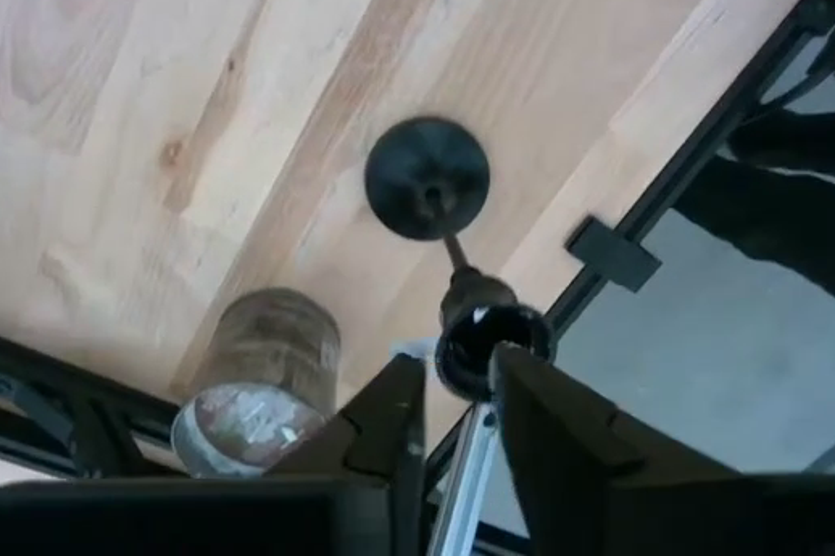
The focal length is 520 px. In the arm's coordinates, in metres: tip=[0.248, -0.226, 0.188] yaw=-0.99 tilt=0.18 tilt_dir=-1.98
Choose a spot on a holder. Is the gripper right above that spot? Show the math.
Holder: pixel (427, 173)
Spot straight below the gripper: (390, 138)
Error right in the picture ~ 0.019 m
Error up in the picture ~ -0.018 m
Picture right, in the arm's axes = (cos(yaw), sin(yaw)) = (cos(-0.99), sin(-0.99)) = (0.549, -0.836)
Picture up, in the arm's axes = (-sin(yaw), cos(yaw)) = (0.836, 0.549)
Move = error right * picture right + error up * picture up = 0.019 * (0.549, -0.836) + (-0.018) * (0.836, 0.549) = (-0.005, -0.026) m
Goal = tip + move = (0.248, -0.226) + (-0.005, -0.026) = (0.243, -0.252) m
Distance to move = sqrt((-0.005)**2 + (-0.026)**2) = 0.026 m
Lined up (within 0.02 m)? 0.026 >= 0.02, so no
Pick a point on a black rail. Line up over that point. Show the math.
Black rail: pixel (692, 153)
Spot straight below the gripper: (390, 138)
Error right in the picture ~ 0.167 m
Error up in the picture ~ -0.012 m
Picture right, in the arm's axes = (cos(yaw), sin(yaw)) = (cos(-0.99), sin(-0.99)) = (0.549, -0.836)
Picture up, in the arm's axes = (-sin(yaw), cos(yaw)) = (0.836, 0.549)
Move = error right * picture right + error up * picture up = 0.167 * (0.549, -0.836) + (-0.012) * (0.836, 0.549) = (0.082, -0.146) m
Goal = tip + move = (0.248, -0.226) + (0.082, -0.146) = (0.330, -0.372) m
Distance to move = sqrt(0.082**2 + (-0.146)**2) = 0.167 m
Lined up already (within 0.02 m)? 0.167 >= 0.02, so no
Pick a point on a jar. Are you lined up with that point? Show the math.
Jar: pixel (270, 355)
Spot straight below the gripper: (390, 138)
Error right in the picture ~ -0.066 m
Error up in the picture ~ -0.090 m
Picture right, in the arm's axes = (cos(yaw), sin(yaw)) = (cos(-0.99), sin(-0.99)) = (0.549, -0.836)
Picture up, in the arm's axes = (-sin(yaw), cos(yaw)) = (0.836, 0.549)
Move = error right * picture right + error up * picture up = -0.066 * (0.549, -0.836) + (-0.090) * (0.836, 0.549) = (-0.111, 0.006) m
Goal = tip + move = (0.248, -0.226) + (-0.111, 0.006) = (0.137, -0.220) m
Distance to move = sqrt((-0.111)**2 + 0.006**2) = 0.111 m
Lined up (within 0.02 m)? 0.111 >= 0.02, so no
